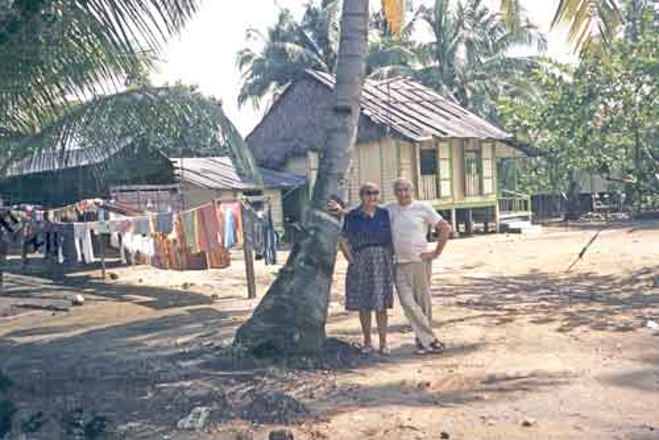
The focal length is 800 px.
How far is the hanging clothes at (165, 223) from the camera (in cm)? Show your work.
Opposite edges: (164, 211), (164, 233)
Real size ~ 34.6 cm
Size in pixels = 233 - 211 = 22 px
Distance = focal length * real size / size in pixels = 800 * 34.6 / 22 = 1258.2 cm
